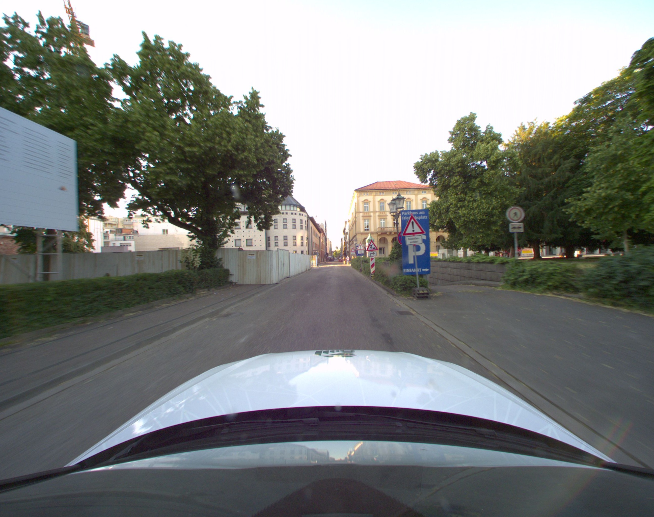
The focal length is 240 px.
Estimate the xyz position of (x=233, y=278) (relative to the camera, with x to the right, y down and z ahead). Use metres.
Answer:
(-5.83, 1.24, 14.46)

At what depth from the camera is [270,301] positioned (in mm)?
9238

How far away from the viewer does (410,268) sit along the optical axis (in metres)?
9.79

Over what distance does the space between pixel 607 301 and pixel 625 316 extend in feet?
5.02

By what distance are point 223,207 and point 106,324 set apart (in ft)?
35.2

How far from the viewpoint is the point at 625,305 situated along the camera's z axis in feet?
18.6

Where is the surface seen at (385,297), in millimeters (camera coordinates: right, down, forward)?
(2031, 1505, 9265)

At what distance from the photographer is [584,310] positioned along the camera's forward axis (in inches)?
222

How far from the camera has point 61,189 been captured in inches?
264

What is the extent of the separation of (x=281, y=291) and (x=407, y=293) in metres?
5.99

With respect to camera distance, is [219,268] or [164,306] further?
[219,268]

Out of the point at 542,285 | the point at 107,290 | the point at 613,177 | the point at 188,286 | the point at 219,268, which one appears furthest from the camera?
the point at 613,177

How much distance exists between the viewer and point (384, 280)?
12424mm

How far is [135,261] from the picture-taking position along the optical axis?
46.9 ft

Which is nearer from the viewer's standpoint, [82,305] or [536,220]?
[82,305]

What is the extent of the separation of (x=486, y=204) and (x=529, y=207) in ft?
30.1

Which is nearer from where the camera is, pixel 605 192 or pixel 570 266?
pixel 570 266

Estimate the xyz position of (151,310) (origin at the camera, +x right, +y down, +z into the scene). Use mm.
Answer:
(-5437, 1576, 7364)

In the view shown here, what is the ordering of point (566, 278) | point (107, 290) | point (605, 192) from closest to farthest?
point (107, 290) → point (566, 278) → point (605, 192)

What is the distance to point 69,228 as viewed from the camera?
689 cm

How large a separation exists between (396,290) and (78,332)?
367 inches

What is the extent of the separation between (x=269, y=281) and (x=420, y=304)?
9496 millimetres

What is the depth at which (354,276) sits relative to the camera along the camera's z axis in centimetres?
2009
